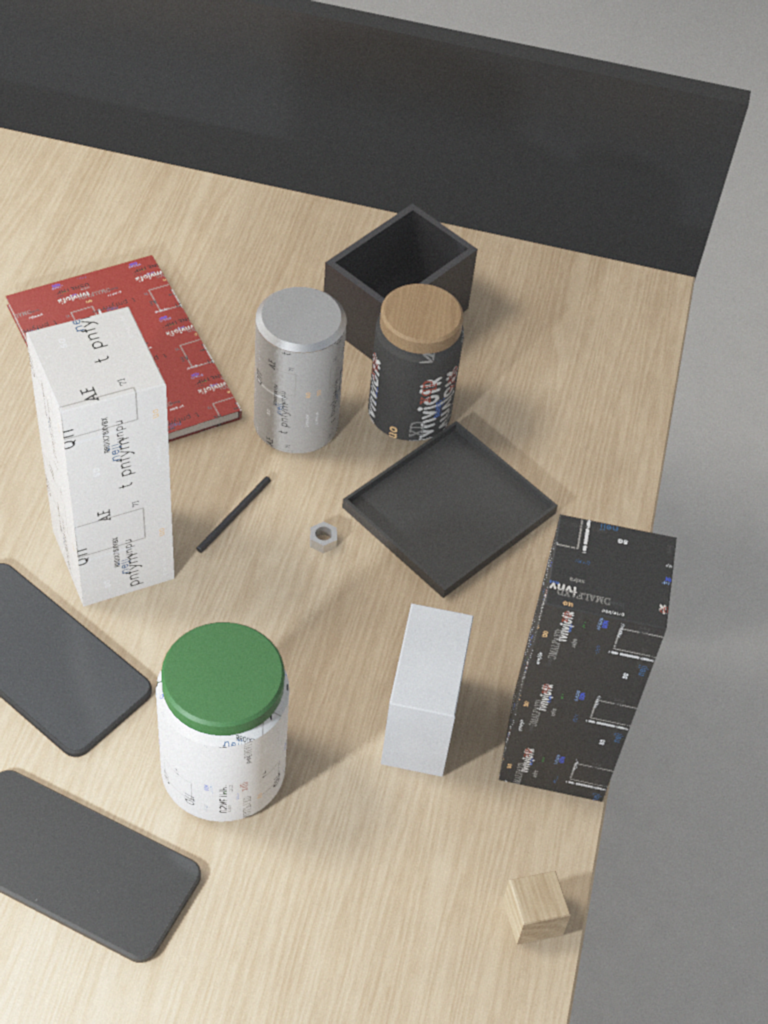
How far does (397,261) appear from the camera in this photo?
140.5 cm

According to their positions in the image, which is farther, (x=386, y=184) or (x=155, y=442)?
(x=386, y=184)

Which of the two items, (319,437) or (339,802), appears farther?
(319,437)

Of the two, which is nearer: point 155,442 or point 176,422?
point 155,442

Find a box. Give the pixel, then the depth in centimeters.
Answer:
(587, 656), 99.8 centimeters

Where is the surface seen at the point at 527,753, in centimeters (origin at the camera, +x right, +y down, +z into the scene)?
(9.4, 15.8, 109.7)

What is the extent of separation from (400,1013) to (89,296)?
639mm

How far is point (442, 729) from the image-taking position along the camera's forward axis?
3.550ft

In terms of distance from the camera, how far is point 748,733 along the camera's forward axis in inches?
79.41

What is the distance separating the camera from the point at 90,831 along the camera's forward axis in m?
1.078

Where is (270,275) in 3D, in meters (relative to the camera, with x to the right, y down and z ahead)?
(-0.095, -0.199, 1.410)

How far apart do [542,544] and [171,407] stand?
1.001ft

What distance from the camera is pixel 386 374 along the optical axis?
1.255 m

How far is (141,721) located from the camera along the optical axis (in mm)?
1139

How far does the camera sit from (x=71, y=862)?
41.88 inches

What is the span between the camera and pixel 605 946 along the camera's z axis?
1.837m

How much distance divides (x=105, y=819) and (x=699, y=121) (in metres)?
0.794

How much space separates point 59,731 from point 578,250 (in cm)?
73.9
